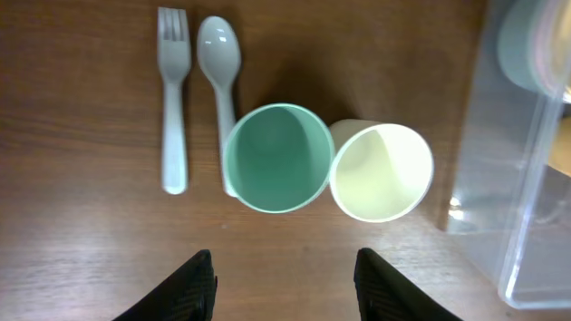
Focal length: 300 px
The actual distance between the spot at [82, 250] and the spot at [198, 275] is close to 284mm.
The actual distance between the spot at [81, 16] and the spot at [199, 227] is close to 209mm.
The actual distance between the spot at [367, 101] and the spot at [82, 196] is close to 286mm.
